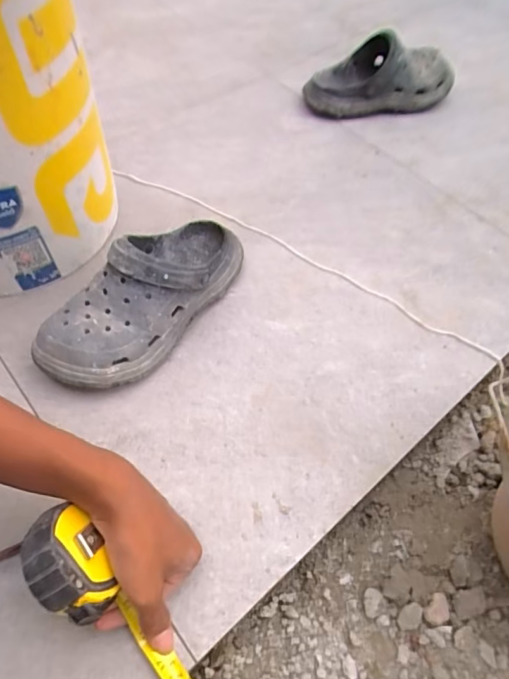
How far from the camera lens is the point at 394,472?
460mm

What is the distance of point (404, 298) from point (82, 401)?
378 mm

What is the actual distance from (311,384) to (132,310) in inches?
7.77

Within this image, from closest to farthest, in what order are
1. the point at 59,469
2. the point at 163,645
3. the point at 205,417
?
the point at 59,469 → the point at 163,645 → the point at 205,417

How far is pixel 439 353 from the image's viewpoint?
0.49 m

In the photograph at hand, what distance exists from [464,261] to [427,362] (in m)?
0.17

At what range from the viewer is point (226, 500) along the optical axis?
404 mm

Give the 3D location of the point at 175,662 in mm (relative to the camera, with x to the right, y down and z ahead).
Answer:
(-60, 244, 338)

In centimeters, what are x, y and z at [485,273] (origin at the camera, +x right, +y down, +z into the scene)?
(29.1, -8.3, 56.2)

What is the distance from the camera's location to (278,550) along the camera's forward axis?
382 mm

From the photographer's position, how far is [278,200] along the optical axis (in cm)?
62.0

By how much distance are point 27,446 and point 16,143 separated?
0.25 m

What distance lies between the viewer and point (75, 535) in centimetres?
30.7

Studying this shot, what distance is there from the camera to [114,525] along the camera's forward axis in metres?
0.31

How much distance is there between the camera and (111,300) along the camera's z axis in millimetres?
439

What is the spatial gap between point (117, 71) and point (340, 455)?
70.0 centimetres

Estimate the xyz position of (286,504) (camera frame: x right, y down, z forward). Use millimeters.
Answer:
(29, 149, 402)

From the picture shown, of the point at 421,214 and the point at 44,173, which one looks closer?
the point at 44,173

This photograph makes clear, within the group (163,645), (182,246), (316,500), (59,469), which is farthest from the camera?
(182,246)

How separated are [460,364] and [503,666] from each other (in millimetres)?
274

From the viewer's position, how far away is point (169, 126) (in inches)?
26.55

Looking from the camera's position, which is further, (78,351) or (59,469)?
(78,351)

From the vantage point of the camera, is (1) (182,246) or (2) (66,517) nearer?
(2) (66,517)
